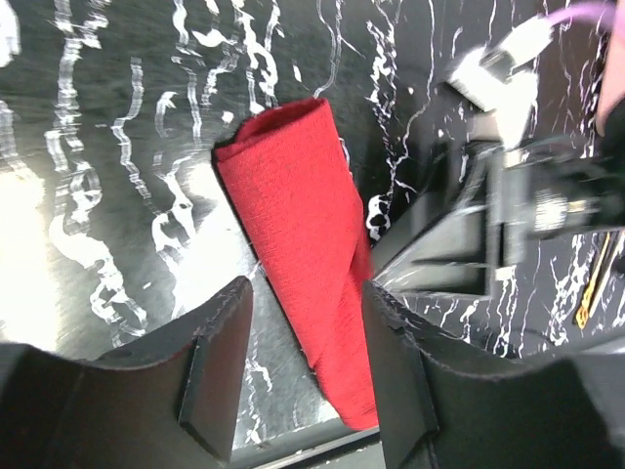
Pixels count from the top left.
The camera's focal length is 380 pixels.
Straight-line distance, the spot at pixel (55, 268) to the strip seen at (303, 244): 15 cm.
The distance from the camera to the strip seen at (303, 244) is 27 cm.
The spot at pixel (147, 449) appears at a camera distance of 6 cm.
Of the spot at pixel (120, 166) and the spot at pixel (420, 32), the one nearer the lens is the spot at pixel (120, 166).
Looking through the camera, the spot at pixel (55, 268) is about 22 cm away.
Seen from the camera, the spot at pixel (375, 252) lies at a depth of 32 cm.
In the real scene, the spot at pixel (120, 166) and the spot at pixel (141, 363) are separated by 20 cm, point to point.
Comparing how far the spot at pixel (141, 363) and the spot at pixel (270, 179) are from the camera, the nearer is the spot at pixel (141, 363).
